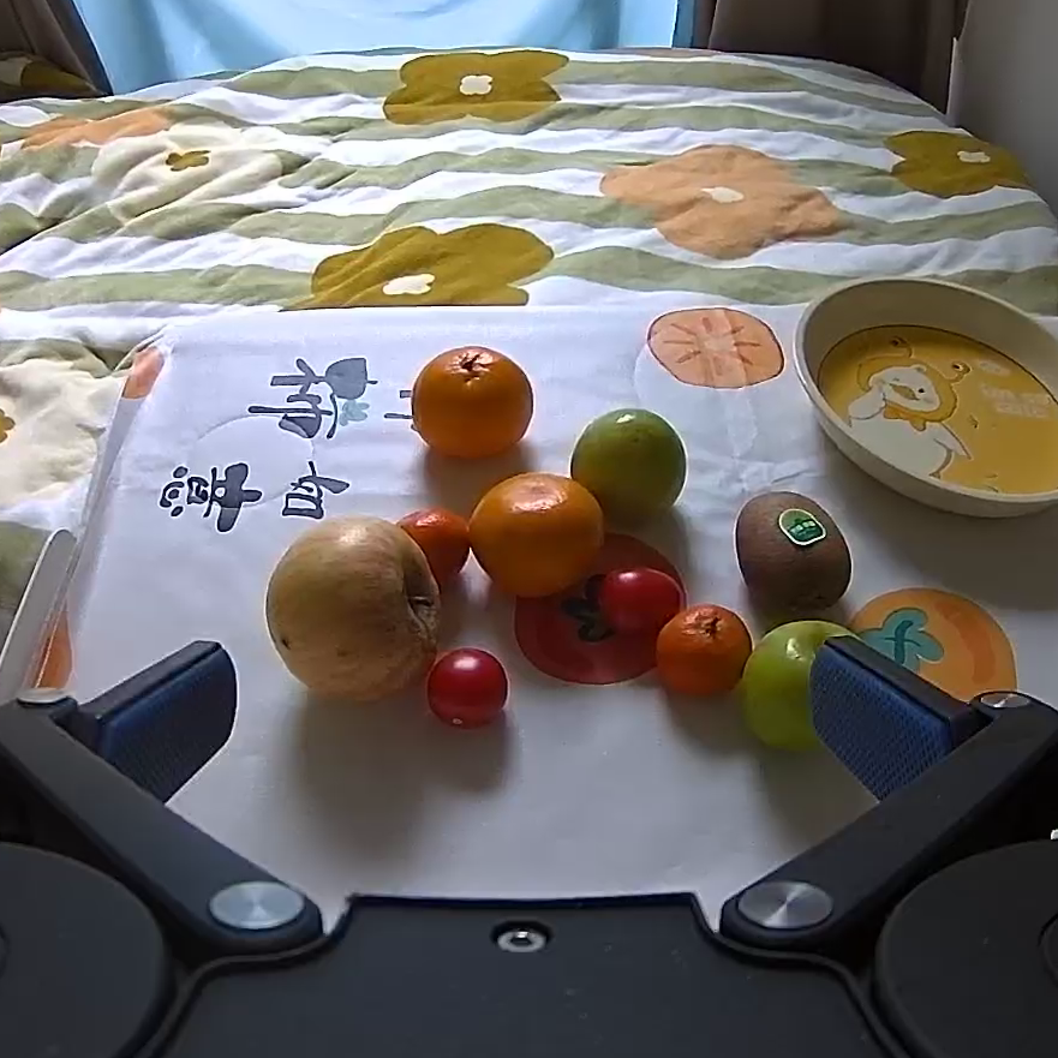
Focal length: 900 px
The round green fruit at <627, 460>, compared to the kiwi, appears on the left side in the image.
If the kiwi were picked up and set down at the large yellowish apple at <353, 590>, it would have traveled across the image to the left.
